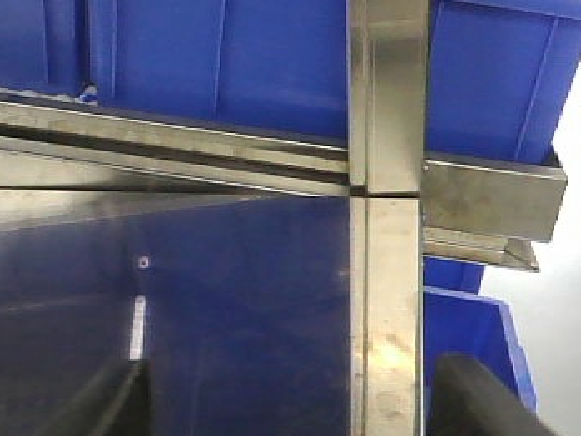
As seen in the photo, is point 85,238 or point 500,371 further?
point 500,371

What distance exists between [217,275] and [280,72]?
0.814 feet

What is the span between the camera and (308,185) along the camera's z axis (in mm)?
728

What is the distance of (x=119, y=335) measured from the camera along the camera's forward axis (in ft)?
1.760

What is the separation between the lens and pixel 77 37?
0.812 meters

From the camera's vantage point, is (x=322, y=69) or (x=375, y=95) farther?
(x=322, y=69)

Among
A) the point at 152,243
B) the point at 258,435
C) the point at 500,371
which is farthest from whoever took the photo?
the point at 500,371

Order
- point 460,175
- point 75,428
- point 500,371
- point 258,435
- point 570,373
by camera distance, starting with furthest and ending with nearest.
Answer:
point 570,373
point 500,371
point 460,175
point 258,435
point 75,428

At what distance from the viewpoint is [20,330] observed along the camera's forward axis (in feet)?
1.784

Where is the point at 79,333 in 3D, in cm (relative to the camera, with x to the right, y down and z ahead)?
(-13.8, 7.6, 54.0)

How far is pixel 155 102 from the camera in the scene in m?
0.798

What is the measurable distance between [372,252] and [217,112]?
0.253 meters

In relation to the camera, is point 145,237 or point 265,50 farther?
point 265,50

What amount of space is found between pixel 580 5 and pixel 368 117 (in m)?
0.204

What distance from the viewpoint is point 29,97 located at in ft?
2.541

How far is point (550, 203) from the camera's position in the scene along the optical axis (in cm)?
73.7

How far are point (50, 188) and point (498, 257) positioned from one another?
16.68 inches

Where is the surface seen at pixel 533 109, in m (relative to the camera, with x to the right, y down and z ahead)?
(0.220, -0.099, 0.750)

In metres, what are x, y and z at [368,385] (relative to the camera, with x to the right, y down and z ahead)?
(0.046, 0.097, 0.479)

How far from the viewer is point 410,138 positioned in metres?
0.677

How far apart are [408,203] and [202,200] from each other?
0.176m

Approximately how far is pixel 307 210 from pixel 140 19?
246 millimetres

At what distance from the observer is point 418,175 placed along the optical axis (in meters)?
0.693
